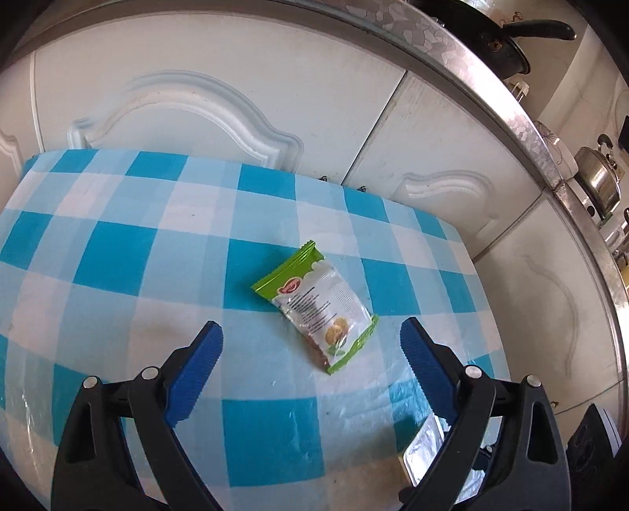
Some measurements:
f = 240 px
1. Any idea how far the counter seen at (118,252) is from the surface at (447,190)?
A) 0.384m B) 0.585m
A
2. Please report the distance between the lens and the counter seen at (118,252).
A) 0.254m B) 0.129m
B
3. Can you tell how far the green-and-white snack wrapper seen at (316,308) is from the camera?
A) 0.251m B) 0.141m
B
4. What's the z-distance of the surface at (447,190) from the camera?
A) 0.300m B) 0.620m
A
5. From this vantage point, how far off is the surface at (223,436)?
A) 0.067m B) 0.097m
B
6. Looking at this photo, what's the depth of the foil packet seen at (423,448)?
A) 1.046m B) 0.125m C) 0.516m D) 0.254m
B
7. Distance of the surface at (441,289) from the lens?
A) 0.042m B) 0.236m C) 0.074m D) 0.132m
B
